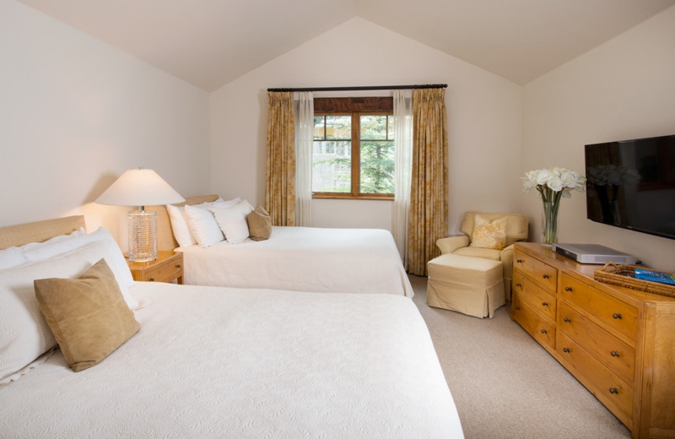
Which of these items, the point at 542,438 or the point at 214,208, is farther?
the point at 214,208

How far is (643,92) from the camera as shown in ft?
8.40

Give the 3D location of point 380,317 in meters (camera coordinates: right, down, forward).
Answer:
(0.21, 0.46, 1.80)

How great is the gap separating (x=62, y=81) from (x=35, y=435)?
2346mm

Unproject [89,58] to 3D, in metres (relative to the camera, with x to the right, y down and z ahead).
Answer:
(-1.81, -1.17, 2.76)

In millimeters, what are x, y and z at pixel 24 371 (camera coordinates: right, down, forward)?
(-1104, 535, 1339)

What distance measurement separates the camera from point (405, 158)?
4.71m

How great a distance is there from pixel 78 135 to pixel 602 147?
12.0 feet

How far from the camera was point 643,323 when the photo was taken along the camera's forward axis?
1.78 metres

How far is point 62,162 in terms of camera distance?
2.54m

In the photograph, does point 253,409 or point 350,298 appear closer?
point 253,409

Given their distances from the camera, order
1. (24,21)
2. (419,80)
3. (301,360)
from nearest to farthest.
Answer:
(301,360) → (24,21) → (419,80)

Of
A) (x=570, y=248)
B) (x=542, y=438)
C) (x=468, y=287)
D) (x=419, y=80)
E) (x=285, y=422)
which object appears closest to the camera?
(x=285, y=422)

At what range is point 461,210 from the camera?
188 inches

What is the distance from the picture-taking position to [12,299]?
1386 mm

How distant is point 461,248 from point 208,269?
2.70m

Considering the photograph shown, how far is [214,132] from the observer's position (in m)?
5.03

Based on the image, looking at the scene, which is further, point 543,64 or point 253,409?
point 543,64

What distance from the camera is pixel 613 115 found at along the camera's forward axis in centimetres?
287

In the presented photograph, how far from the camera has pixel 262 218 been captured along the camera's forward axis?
3.67 m

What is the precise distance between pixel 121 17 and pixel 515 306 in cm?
383

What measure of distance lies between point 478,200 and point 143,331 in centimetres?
410

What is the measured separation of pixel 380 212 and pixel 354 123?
1.19 meters
